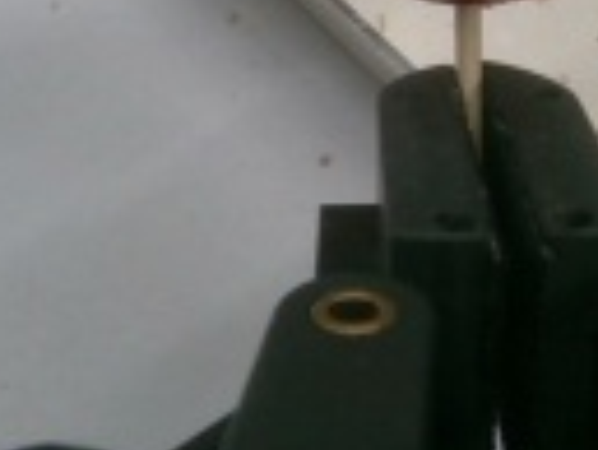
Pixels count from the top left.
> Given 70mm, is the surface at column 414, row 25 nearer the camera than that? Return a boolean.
False
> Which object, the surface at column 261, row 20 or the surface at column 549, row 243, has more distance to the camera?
The surface at column 261, row 20
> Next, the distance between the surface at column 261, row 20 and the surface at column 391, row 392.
120mm
